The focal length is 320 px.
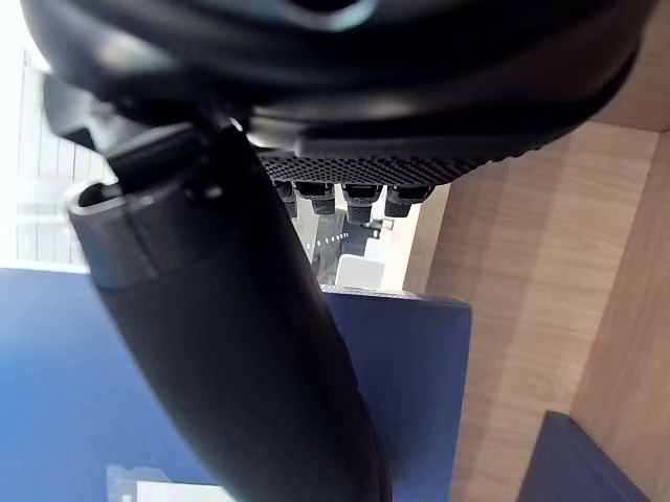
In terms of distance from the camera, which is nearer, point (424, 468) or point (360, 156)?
point (360, 156)

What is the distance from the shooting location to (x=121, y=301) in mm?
54

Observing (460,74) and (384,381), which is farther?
(384,381)

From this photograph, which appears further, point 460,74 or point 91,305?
point 91,305

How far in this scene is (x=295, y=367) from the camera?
0.063 m

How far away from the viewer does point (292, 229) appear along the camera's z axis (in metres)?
0.068

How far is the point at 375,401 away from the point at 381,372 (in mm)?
11

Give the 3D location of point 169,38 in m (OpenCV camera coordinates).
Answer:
(-0.023, -0.029, 0.043)

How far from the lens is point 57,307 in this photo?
0.112 meters

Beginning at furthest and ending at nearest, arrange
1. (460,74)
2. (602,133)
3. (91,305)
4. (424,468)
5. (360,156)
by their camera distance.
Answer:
(602,133) → (424,468) → (91,305) → (360,156) → (460,74)

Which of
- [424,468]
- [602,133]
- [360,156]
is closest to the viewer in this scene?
[360,156]

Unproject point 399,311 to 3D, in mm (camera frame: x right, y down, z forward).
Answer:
(20, 20, 112)

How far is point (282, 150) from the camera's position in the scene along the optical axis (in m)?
0.069

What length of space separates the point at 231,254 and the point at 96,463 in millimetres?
143

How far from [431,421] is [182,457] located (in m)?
0.100

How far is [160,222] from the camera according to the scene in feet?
0.161

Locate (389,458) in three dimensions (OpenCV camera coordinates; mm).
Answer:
(18, 78, 119)

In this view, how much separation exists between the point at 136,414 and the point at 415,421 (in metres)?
0.106

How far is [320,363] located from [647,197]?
26.56 inches

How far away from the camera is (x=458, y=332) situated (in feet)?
0.380

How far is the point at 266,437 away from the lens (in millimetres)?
63

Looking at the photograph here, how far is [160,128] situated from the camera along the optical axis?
51 mm

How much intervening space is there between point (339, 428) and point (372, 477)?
23 mm
